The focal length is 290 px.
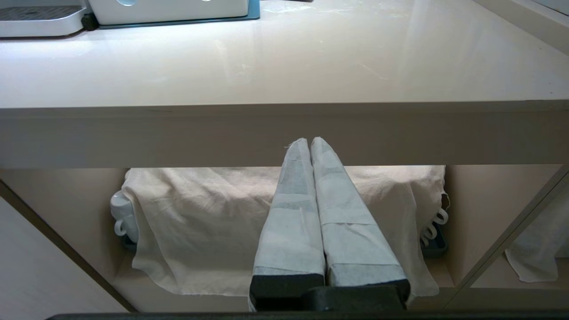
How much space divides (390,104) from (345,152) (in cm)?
8.2

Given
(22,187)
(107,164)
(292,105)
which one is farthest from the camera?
(22,187)

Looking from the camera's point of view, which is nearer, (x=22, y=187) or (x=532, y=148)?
(x=532, y=148)

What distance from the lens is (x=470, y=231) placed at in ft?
1.97

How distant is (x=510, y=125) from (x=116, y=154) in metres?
0.49

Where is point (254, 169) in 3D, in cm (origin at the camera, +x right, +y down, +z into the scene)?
(-7.2, 1.2, 66.2)

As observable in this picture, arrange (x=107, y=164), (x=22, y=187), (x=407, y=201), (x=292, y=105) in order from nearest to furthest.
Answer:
(x=292, y=105), (x=107, y=164), (x=22, y=187), (x=407, y=201)

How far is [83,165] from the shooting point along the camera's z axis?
40.7 cm

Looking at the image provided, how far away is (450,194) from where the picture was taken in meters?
0.67

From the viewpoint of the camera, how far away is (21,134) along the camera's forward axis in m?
0.37

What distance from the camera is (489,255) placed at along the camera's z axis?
0.56m

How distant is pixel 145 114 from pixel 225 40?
20.4cm

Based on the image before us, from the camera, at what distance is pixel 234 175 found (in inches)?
26.23

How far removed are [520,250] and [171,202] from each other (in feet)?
2.68

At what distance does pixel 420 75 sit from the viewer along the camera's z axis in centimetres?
35.9

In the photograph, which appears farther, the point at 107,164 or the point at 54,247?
the point at 54,247

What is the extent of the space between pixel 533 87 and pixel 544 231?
1.610 ft

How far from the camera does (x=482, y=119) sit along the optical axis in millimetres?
331

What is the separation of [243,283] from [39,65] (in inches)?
21.96

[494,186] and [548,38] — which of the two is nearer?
[548,38]

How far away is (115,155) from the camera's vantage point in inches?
15.20

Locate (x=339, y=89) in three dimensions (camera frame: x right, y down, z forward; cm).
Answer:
(6.3, -8.7, 33.9)

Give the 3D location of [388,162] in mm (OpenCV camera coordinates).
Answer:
(135, -3, 382)
